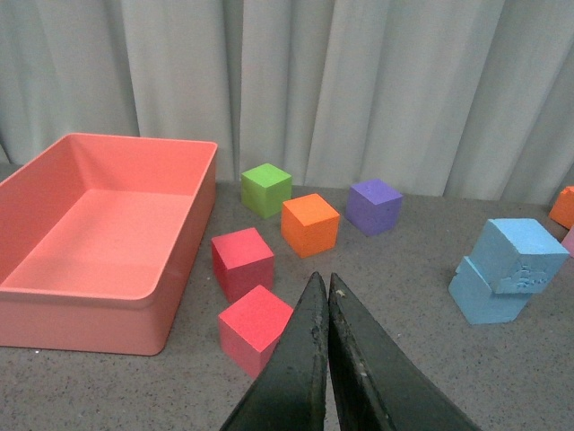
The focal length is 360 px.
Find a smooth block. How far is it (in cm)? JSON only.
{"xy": [252, 323], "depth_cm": 34.3}
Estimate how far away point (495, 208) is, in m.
0.666
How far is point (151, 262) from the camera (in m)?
0.487
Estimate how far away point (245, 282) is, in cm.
42.7
